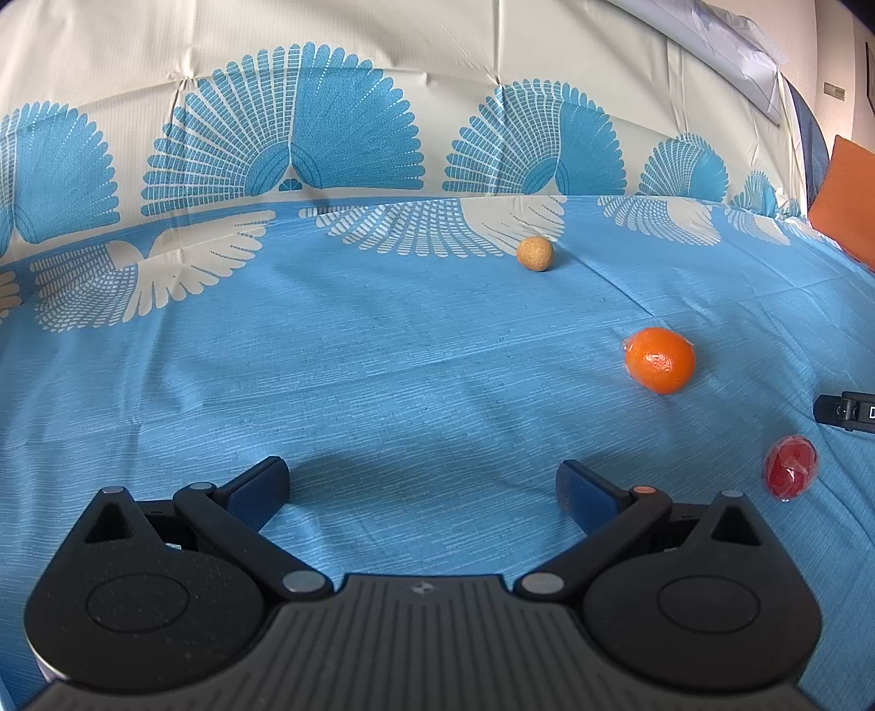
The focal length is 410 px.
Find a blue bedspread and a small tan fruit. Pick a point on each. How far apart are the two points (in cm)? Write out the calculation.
Blue bedspread: pixel (383, 372), depth ≈ 19.6 cm
Small tan fruit: pixel (535, 252), depth ≈ 28.2 cm
Offset in the image plane ≈ 13.2 cm
Depth offset = 28.2 - 19.6 = 8.6 cm
Distance = sqrt(offset in the image plane^2 + depth offset^2) = sqrt(13.2^2 + 8.6^2) = 15.8 cm
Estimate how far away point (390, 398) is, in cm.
18.3
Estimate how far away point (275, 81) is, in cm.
28.6
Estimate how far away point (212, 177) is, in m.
0.303
